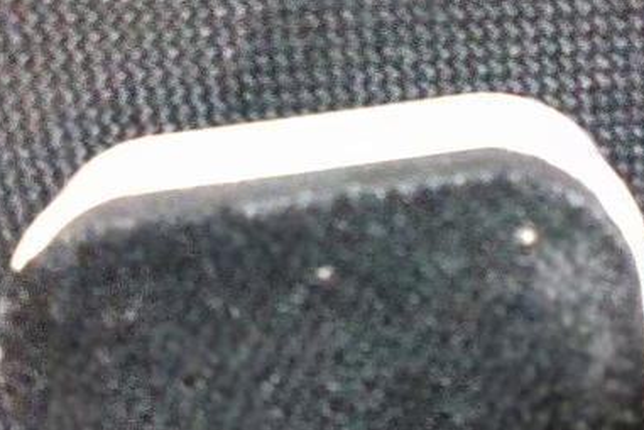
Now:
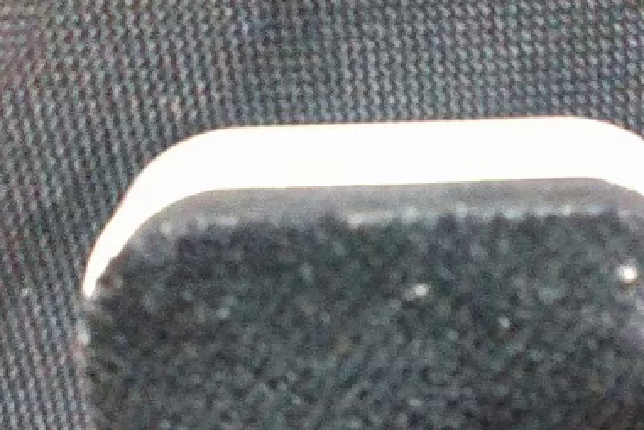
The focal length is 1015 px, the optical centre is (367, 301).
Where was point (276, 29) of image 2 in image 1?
[269, 55]
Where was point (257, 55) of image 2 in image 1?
[244, 88]
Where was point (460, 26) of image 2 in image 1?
[517, 50]
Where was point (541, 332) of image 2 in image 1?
moved
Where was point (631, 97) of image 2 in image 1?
out of view
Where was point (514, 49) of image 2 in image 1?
[589, 82]
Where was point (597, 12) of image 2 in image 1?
out of view
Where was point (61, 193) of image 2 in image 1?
out of view
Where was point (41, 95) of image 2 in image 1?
out of view
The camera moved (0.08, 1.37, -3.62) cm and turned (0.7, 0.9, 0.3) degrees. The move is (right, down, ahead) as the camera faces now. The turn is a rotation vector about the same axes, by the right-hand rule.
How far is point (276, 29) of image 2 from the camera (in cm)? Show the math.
Same point in image 1: (269, 55)
Lens distortion: small
With the camera's turn undone = (269, 55) rotated by (-0.7, -0.9, -0.3) degrees = (252, 68)
Shift in y = 68 - 29 = 39 px
Pixels from centre = 68 - 301 = -233 px
Depth = (focal length * move down - pixels from centre * move ahead) / shift = (1015 * 1.37 - (-233) * (-3.62)) / 39 = (1390.55 - 843.46) / 39 = 547.09 / 39 = 14.0 cm
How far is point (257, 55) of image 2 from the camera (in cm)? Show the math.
Same point in image 1: (244, 88)
Lens distortion: small
With the camera's turn undone = (244, 88) rotated by (-0.7, -0.9, -0.3) degrees = (227, 101)
Shift in y = 101 - 55 = 46 px
Pixels from centre = 101 - 301 = -200 px
Depth = (focal length * move down - pixels from centre * move ahead) / shift = (1015 * 1.37 - (-200) * (-3.62)) / 46 = (1390.55 - 724) / 46 = 666.55 / 46 = 14.5 cm
